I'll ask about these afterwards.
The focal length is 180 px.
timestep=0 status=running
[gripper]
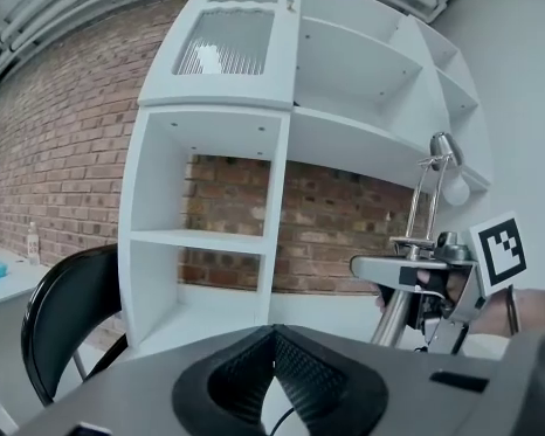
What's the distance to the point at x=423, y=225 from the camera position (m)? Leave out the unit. 0.661
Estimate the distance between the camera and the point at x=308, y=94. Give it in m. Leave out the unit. 0.547
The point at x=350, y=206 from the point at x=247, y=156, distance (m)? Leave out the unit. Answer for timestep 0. 0.403
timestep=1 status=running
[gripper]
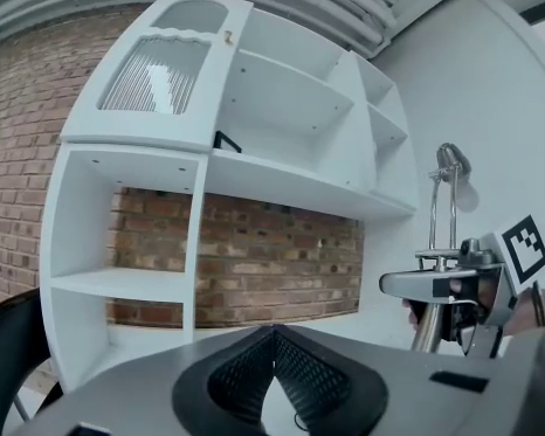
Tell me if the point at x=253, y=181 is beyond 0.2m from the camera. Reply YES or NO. YES
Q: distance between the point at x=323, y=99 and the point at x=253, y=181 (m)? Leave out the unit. 0.369
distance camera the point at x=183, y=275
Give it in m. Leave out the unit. 0.423
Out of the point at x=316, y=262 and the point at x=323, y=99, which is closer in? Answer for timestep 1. point at x=323, y=99
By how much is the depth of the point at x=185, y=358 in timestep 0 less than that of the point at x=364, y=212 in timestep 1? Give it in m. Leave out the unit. 0.566
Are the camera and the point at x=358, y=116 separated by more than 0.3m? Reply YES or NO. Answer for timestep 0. YES
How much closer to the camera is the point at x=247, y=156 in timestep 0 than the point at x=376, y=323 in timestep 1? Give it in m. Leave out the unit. 0.111
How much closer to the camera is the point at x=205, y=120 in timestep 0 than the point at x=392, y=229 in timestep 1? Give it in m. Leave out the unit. 0.314
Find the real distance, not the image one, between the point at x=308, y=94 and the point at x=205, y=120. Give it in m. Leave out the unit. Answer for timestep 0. 0.416
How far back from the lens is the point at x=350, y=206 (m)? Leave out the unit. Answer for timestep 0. 0.626
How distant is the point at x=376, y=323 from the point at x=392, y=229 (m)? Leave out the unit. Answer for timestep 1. 0.397
